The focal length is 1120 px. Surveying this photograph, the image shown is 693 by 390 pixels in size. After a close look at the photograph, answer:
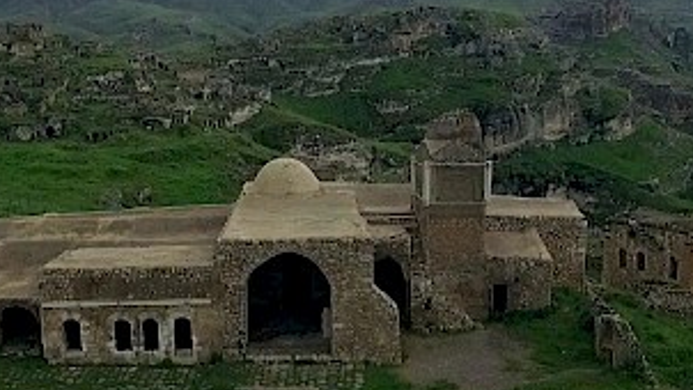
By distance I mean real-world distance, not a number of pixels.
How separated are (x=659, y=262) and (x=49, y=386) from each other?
84.9 ft

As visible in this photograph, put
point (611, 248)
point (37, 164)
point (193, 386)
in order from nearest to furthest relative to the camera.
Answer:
point (193, 386) → point (611, 248) → point (37, 164)

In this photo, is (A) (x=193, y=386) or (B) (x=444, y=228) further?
(B) (x=444, y=228)

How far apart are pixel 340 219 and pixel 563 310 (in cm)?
799

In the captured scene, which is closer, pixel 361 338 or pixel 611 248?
pixel 361 338

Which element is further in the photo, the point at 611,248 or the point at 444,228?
the point at 611,248

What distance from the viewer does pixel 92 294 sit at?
105ft

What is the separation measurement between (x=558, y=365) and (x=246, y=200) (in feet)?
41.2

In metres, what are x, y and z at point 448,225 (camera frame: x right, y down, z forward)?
(3.32, 1.01, 36.55)

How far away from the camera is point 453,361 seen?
32.5m

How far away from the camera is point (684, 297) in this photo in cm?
4084

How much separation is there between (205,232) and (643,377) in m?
15.4

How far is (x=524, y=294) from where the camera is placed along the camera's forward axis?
36.5 m

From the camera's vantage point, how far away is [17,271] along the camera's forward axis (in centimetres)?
3595

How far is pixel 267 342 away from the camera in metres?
33.2

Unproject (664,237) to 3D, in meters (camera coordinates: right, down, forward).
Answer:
(12.85, 1.72, 45.50)

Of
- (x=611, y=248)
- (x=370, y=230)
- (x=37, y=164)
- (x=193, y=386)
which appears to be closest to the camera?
(x=193, y=386)

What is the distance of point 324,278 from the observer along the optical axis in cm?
3390

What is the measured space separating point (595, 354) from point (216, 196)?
127 ft

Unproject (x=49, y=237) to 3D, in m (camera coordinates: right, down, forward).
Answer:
(-10.30, 1.48, 38.81)

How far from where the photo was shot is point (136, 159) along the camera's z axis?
2969 inches

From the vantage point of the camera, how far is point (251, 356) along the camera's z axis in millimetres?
32080

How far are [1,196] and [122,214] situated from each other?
23.1 meters
